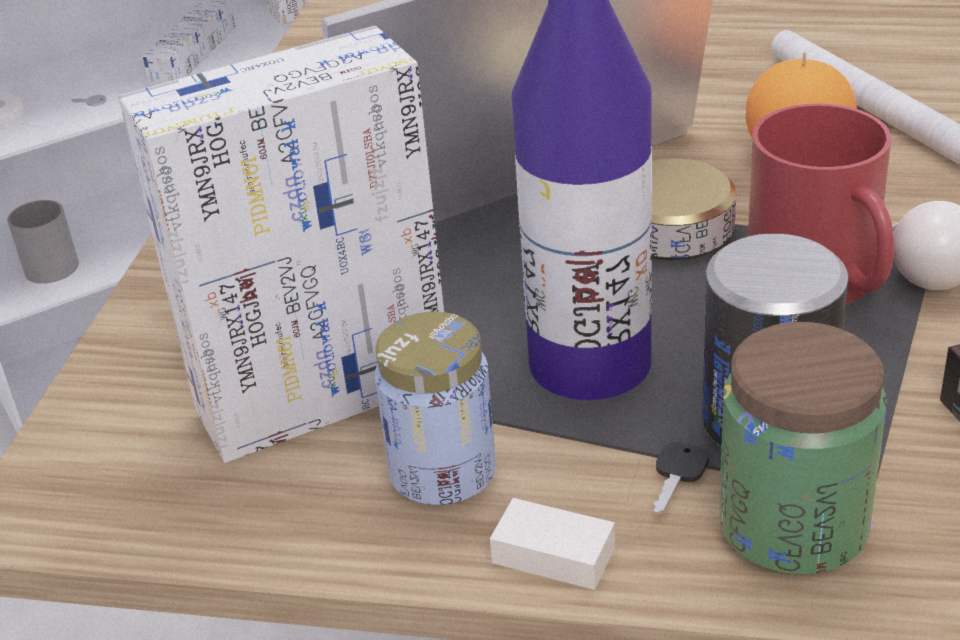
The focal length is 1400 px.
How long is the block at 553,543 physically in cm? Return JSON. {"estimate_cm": 6.1}
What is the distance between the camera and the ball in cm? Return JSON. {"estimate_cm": 86.8}
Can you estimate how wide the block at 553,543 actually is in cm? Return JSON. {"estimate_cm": 3.6}
